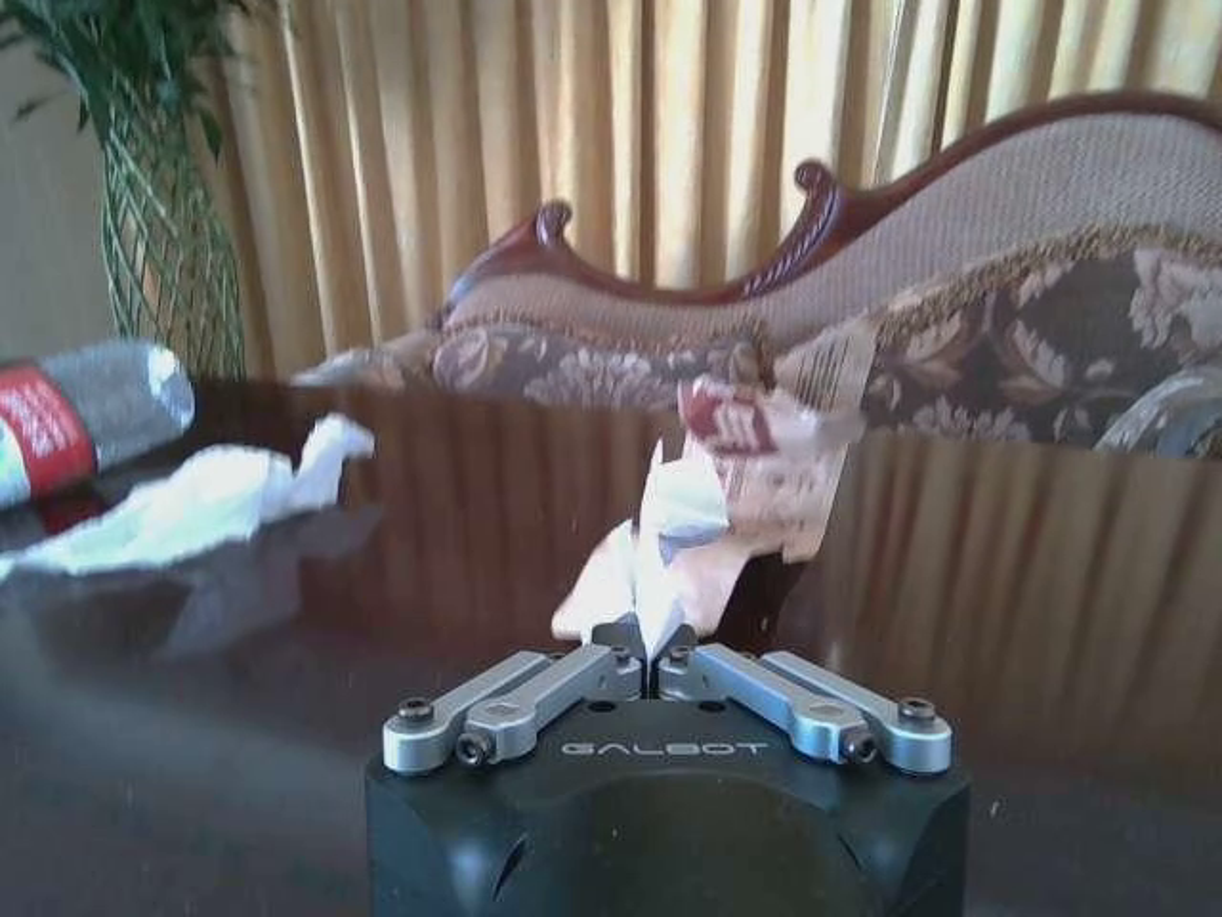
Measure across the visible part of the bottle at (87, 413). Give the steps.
Real size ≈ 6.4 cm
Endpoints: (73, 353), (101, 468)
Apparent size = √((101 − 73)² + (468 − 353)²) = 118 px
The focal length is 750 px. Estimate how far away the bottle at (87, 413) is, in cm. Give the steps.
Depth = focal length × real size / apparent size = 750 × 6.4 / 118 = 40.7 cm
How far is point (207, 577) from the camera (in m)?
0.310
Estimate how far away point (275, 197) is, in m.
2.457
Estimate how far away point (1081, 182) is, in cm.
131.2
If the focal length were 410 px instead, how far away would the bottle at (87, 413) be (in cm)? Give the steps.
Depth = focal length × real size / apparent size = 410 × 6.4 / 118 = 22.2 cm
